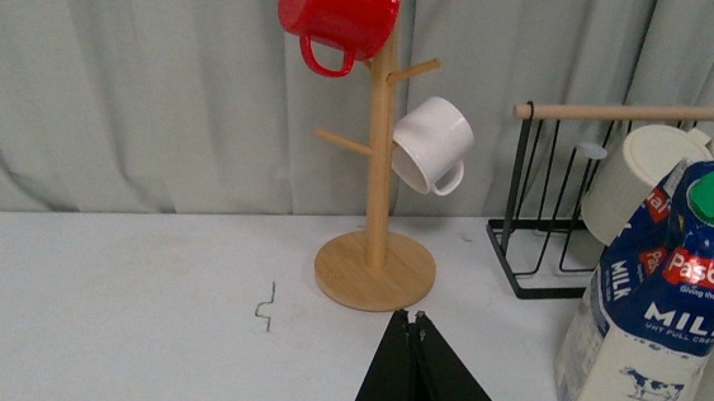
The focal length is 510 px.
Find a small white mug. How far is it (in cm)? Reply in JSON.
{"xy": [434, 137], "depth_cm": 45.9}
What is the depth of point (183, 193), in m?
0.602
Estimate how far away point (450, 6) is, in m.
0.469
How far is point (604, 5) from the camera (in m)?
0.477
